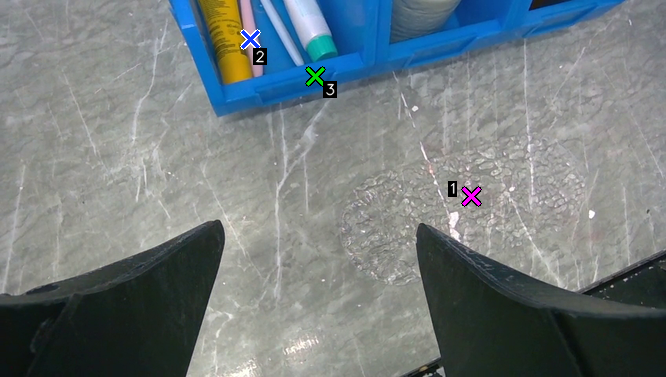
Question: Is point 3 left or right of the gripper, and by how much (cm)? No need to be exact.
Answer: 1 cm to the left

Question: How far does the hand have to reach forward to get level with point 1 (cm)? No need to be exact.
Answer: 15 cm

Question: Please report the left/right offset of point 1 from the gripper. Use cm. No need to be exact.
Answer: 16 cm to the right

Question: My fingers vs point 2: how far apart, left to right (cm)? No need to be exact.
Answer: 8 cm to the left

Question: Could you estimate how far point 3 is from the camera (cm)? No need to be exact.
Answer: 30 cm

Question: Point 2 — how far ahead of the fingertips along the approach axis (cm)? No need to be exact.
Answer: 25 cm

